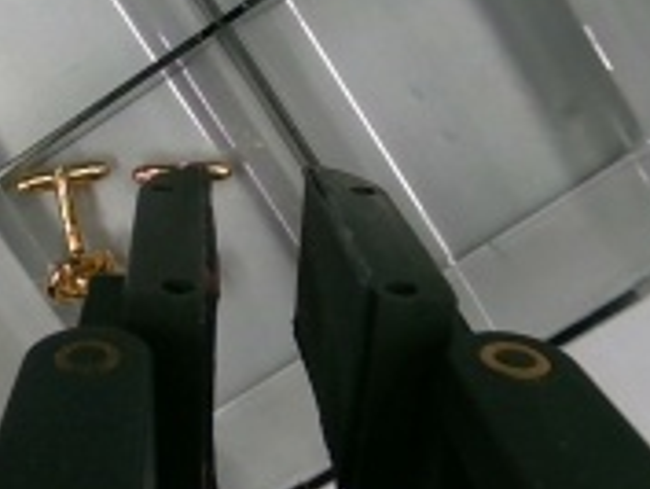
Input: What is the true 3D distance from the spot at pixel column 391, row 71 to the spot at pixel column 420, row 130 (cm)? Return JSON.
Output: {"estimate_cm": 1.2}
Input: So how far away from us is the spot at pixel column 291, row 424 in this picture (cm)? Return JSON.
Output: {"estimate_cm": 16.0}
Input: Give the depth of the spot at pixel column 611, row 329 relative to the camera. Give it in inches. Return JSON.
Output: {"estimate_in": 6.5}
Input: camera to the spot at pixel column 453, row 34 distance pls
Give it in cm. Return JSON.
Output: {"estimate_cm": 14.8}
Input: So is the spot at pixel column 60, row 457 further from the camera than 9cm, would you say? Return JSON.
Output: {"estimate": false}
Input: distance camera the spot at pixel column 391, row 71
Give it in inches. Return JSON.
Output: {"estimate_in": 5.8}
